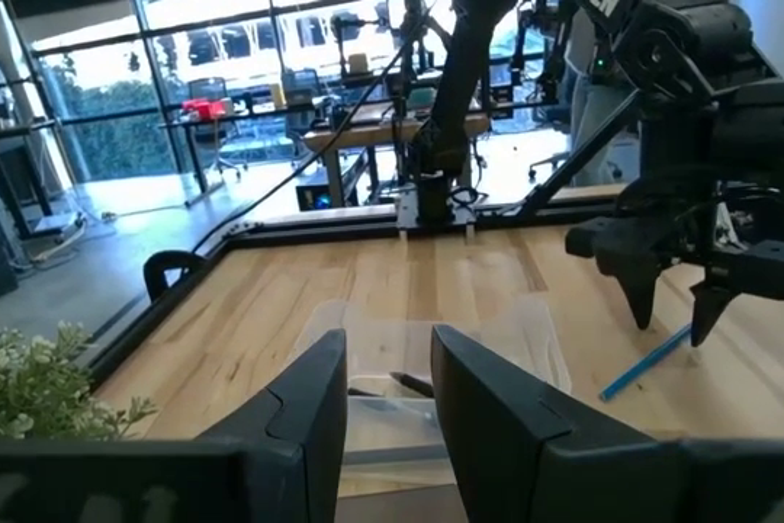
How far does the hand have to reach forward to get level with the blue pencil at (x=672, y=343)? 293 mm
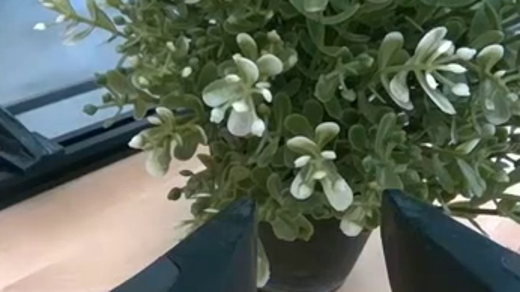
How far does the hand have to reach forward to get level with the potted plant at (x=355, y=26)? 47 mm
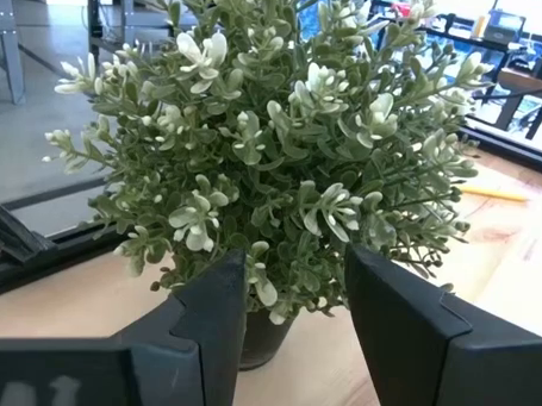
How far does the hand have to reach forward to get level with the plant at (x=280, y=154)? 44 mm
